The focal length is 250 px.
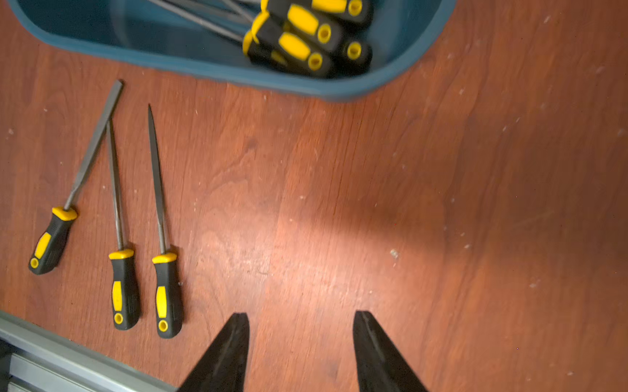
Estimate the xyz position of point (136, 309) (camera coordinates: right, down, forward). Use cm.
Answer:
(-15.2, 9.0, 20.5)

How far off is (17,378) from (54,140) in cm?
23.1

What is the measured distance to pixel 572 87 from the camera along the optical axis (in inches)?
6.13

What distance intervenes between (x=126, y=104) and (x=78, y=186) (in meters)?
0.083

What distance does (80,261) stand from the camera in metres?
0.216

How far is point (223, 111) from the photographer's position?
0.608 feet

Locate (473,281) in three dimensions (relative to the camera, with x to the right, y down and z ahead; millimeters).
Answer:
(109, 54, 173)

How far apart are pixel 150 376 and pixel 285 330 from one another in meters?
0.136

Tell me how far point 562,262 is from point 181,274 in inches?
10.81

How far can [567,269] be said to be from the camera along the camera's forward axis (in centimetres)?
16.6

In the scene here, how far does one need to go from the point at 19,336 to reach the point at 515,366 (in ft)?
1.416

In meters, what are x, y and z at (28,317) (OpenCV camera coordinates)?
(-0.276, 0.110, 0.229)

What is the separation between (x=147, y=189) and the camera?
0.201 m

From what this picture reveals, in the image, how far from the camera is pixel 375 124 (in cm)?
17.2

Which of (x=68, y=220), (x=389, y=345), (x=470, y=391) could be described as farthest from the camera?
(x=68, y=220)

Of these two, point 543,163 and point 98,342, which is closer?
point 543,163

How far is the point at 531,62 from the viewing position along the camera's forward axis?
0.157 metres

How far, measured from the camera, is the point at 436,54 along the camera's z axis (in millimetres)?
163

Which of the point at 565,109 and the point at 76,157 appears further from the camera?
the point at 76,157

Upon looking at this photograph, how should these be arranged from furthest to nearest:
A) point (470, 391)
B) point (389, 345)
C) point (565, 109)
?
point (470, 391), point (565, 109), point (389, 345)

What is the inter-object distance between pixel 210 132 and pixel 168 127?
38 millimetres

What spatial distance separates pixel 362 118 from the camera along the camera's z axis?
0.566 feet

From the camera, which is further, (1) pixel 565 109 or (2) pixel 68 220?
(2) pixel 68 220
